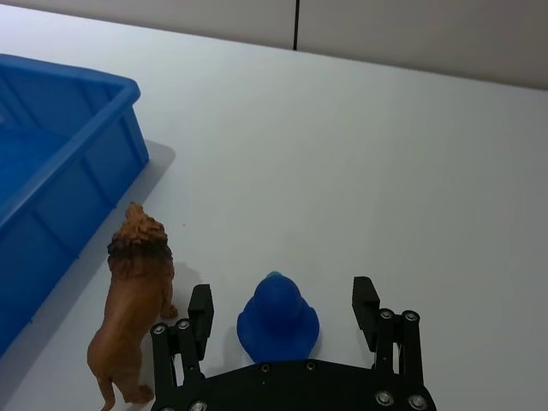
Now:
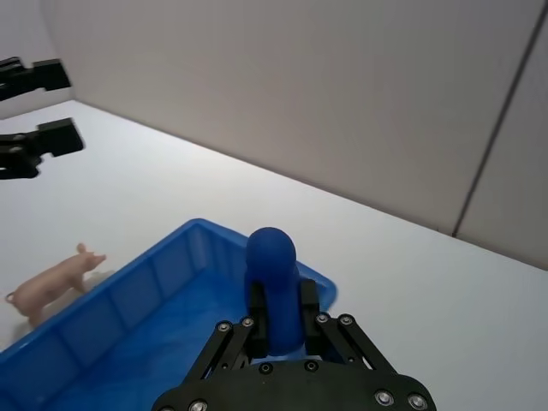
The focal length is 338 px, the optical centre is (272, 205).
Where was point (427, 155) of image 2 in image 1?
out of view
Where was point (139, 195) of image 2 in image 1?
out of view
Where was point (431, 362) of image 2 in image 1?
[266, 154]
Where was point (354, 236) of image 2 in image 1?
[189, 66]
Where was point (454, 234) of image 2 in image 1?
[294, 47]
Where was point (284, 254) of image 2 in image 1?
moved
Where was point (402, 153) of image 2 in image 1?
out of view
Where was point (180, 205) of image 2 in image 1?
out of view
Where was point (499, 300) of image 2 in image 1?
[332, 94]
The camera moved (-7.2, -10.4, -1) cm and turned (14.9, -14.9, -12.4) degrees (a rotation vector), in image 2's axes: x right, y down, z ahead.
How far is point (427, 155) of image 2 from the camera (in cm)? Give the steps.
Match in image 1: out of view, so can't triangulate
Depth ≈ 42.3 cm
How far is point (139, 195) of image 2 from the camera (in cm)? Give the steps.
Match in image 1: out of view, so can't triangulate
Depth ≈ 54.1 cm
